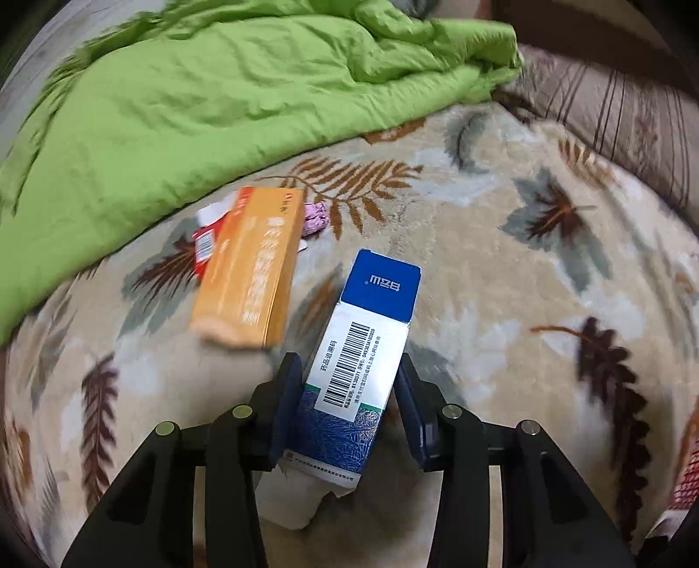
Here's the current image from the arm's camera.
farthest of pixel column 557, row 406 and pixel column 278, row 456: pixel column 557, row 406
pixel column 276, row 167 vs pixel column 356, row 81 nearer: pixel column 276, row 167
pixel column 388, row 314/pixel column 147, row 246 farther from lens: pixel column 147, row 246
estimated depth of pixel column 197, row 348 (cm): 16
